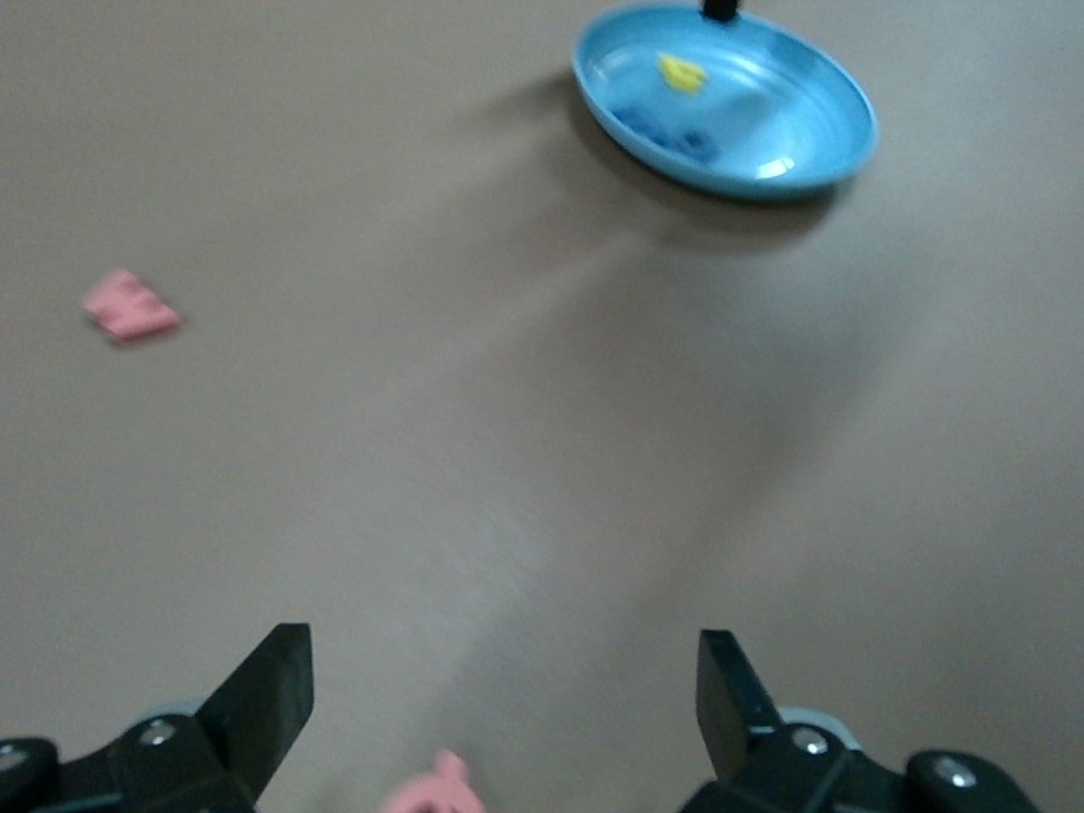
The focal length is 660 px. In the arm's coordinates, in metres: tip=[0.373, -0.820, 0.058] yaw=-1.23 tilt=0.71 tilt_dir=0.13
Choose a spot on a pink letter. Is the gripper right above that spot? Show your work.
Pink letter: at (434, 790)
Going straight down, the gripper lands at: (484, 710)
Gap right in the picture ≈ -0.015 m
Gap up in the picture ≈ -0.023 m
Picture right, in the arm's axes = (cos(yaw), sin(yaw)) = (cos(-1.23), sin(-1.23)) = (0.334, -0.942)
Picture up, in the arm's axes = (-sin(yaw), cos(yaw)) = (0.942, 0.334)
Move = gap right × picture right + gap up × picture up = -0.015 × (0.334, -0.942) + (-0.023) × (0.942, 0.334) = (-0.027, 0.006) m
New position = tip + move = (0.373, -0.820) + (-0.027, 0.006) = (0.346, -0.814) m
Length of the move = √((-0.027)² + 0.006²) = 0.028 m
Lined up (within 0.02 m)? 0.028 ≥ 0.02, so no
